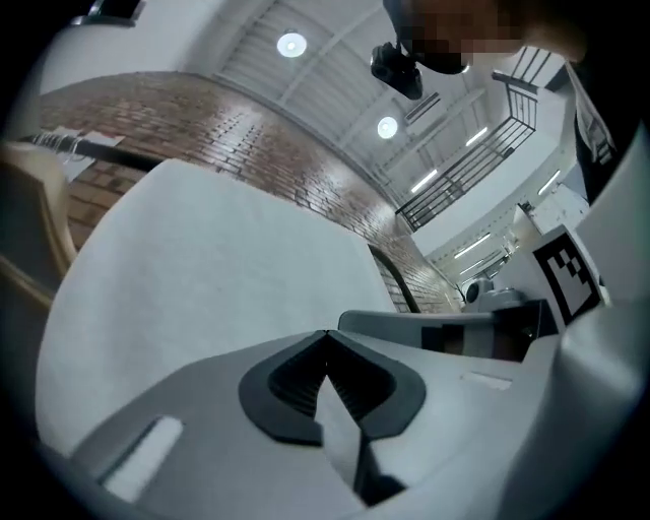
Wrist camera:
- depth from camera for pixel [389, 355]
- 6.8 centimeters
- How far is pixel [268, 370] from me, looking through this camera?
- 5.9 centimeters
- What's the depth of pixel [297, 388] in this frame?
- 7.3 centimeters
